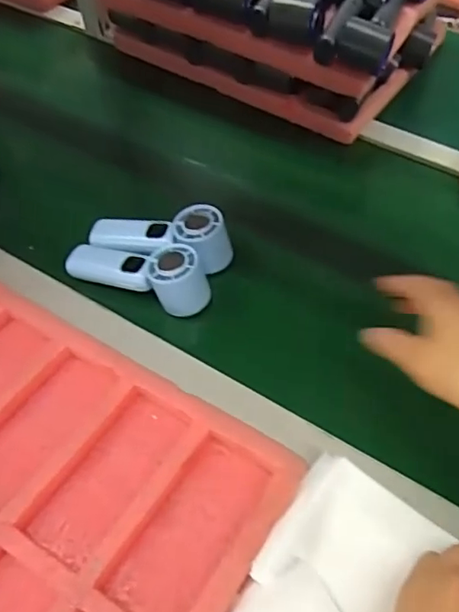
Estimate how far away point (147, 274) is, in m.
0.54
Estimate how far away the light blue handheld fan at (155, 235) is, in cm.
58.6
